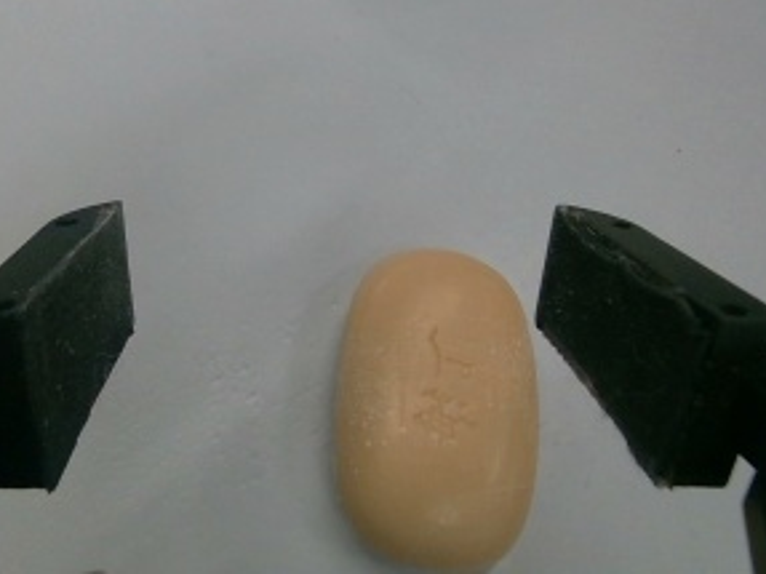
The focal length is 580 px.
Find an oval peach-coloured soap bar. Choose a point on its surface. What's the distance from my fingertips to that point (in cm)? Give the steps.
Where the fingertips would meet: pixel (324, 228), depth ≈ 10.8 cm
Oval peach-coloured soap bar: pixel (439, 396), depth ≈ 15.8 cm
Forward = object depth - fingertip depth = 15.8 - 10.8 = 5.0 cm
Right of the fingertips ≈ 3.4 cm
Down from the fingertips ≈ 4.4 cm
Total distance = √(forward² + right² + down²) = √(5.0² + 3.4² + 4.4²) = 7.5 cm
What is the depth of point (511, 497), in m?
0.152
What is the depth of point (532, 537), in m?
0.170
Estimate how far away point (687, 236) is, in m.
0.213
